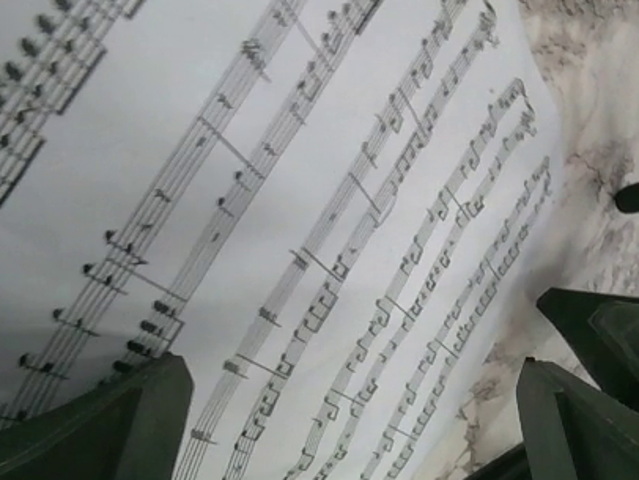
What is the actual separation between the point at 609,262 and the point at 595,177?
122 mm

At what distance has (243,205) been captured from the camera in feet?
0.51

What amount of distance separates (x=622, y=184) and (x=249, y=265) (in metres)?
0.34

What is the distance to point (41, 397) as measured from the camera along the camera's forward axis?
0.428 feet

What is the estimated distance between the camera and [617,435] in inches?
3.45

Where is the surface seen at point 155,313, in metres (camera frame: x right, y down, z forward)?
(-0.038, 0.017, 0.146)

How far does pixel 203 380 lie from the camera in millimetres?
164

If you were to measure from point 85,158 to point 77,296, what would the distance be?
0.093ft

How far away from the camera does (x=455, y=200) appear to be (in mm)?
237

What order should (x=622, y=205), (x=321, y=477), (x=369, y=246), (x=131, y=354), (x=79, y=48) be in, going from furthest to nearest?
(x=622, y=205) > (x=321, y=477) > (x=369, y=246) > (x=131, y=354) > (x=79, y=48)

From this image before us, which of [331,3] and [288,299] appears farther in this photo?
[288,299]

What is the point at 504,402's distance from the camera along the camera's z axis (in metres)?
0.36

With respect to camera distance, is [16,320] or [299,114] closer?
[16,320]

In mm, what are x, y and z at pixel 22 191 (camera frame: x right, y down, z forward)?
(-52, -8, 116)

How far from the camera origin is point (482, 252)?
270 mm

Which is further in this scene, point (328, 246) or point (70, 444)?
point (328, 246)

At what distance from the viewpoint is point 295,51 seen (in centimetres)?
15.3

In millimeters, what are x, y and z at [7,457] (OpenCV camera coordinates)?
(-43, 30, 87)

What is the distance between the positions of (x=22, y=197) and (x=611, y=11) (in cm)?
28.2

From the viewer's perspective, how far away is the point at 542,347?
387 mm

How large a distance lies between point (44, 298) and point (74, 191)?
22mm

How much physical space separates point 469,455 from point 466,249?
156 mm

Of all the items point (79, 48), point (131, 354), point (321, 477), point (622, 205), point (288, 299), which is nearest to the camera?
point (79, 48)
